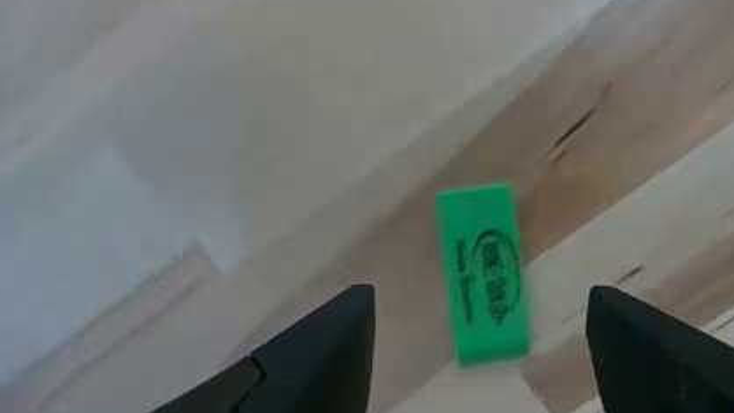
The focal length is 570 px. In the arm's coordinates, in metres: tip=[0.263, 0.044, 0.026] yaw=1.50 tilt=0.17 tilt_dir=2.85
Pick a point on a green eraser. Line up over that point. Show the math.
Green eraser: pixel (476, 213)
Spot straight below the gripper: (474, 266)
Error right in the picture ≈ 0.000 m
Error up in the picture ≈ 0.014 m
Picture right, in the arm's axes = (cos(yaw), sin(yaw)) = (cos(1.50), sin(1.50)) = (0.071, 0.997)
Picture up, in the arm's axes = (-sin(yaw), cos(yaw)) = (-0.997, 0.071)
Move = error right × picture right + error up × picture up = 0.000 × (0.071, 0.997) + 0.014 × (-0.997, 0.071) = (-0.014, 0.001) m
New position = tip + move = (0.263, 0.044) + (-0.014, 0.001) = (0.249, 0.045) m
Length of the move = √((-0.014)² + 0.001²) = 0.014 m
Lined up before the move (within 0.02 m)? 0.014 < 0.02, so yes
